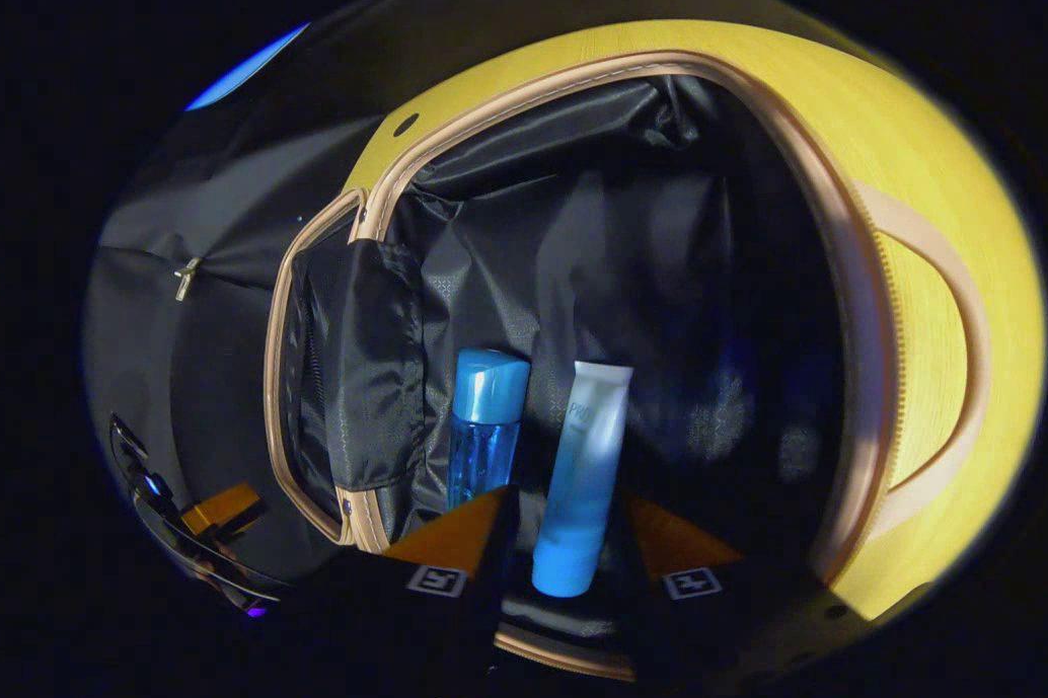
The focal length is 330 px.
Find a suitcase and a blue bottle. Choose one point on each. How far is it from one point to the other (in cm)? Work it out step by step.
Suitcase: pixel (618, 235), depth ≈ 15.1 cm
Blue bottle: pixel (487, 432), depth ≈ 14.8 cm
Gap in the image plane ≈ 12.7 cm
Depth gap = 15.1 - 14.8 = 0.3 cm
Total distance = √(gap in the image plane² + depth gap²) = √(12.7² + 0.3²) = 12.7 cm
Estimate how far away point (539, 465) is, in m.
0.157
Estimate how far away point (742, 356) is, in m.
0.116
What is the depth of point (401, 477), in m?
0.175
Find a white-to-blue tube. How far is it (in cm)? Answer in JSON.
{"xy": [583, 477], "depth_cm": 12.0}
